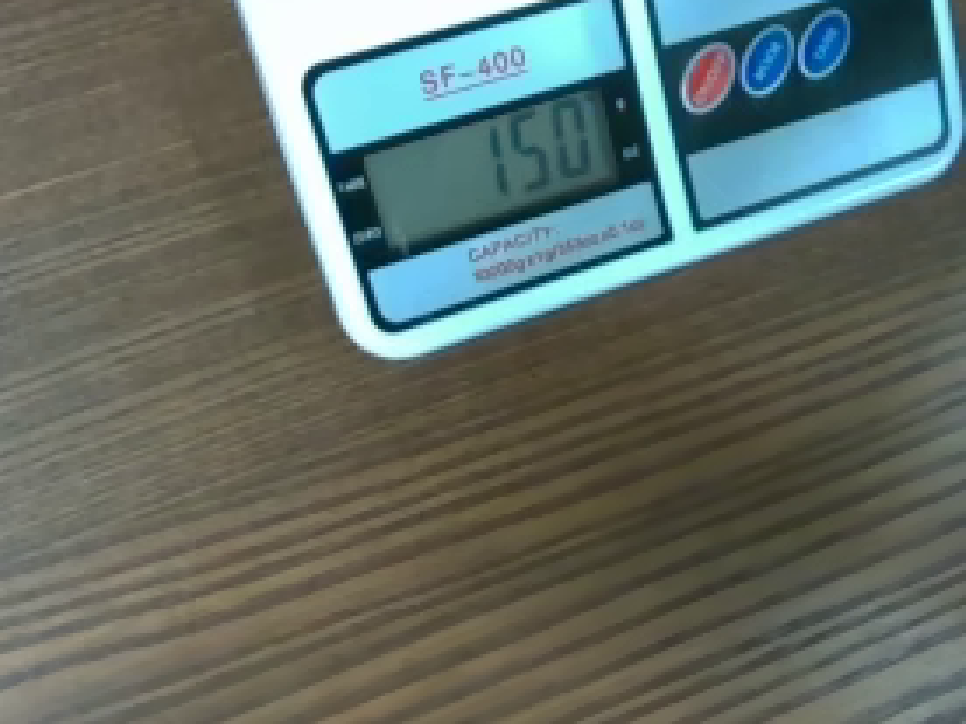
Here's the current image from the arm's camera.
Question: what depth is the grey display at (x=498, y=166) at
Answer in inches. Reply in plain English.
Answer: The camera is separated from the grey display at (x=498, y=166) by 9.2 inches.

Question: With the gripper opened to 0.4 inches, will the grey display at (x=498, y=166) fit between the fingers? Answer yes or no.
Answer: No.

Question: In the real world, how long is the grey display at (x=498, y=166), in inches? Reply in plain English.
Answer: The physical length of the grey display at (x=498, y=166) comes to roughly 2.0 inches.

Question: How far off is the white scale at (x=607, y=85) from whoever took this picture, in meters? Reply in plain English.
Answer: In this image, the depth of the white scale at (x=607, y=85) is roughly 0.236 meters.

